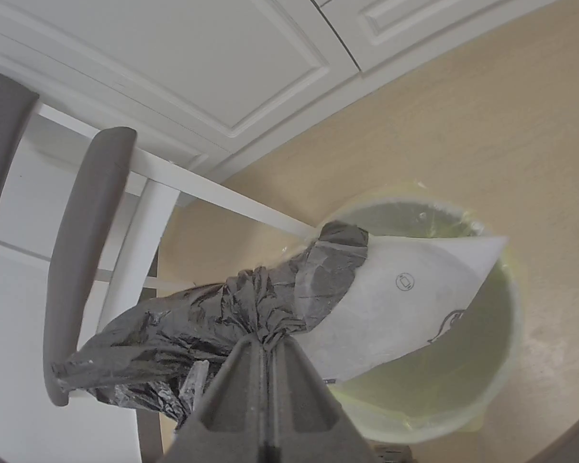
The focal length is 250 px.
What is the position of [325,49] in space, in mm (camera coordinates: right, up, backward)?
(79, 353, -412)

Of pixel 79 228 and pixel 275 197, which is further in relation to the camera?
pixel 275 197

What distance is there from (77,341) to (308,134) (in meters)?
0.65

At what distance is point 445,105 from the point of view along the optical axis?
0.43 meters

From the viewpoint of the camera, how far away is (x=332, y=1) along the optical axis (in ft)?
1.05

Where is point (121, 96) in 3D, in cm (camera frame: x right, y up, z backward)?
(-36.2, 28.9, -41.7)

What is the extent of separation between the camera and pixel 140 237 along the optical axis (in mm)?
242

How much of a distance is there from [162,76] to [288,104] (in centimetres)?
28.8

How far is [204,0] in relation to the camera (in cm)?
28.5

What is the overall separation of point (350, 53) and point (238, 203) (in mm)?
389

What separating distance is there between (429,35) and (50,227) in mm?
1257

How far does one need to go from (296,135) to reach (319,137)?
7.9 cm

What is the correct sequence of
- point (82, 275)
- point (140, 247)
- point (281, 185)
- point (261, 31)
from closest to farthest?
point (82, 275)
point (140, 247)
point (261, 31)
point (281, 185)

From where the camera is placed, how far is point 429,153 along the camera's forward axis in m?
0.44

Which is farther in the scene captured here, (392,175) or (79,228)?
(392,175)

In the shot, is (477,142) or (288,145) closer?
(477,142)

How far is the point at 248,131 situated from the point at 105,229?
47.8cm

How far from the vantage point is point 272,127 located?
2.019ft

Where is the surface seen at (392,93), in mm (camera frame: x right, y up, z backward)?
(248, 317, -513)

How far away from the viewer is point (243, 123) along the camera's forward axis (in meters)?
0.57

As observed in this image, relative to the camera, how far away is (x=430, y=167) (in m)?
0.44

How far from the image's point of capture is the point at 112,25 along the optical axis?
0.27 metres

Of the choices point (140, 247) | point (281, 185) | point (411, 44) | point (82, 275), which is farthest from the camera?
point (281, 185)
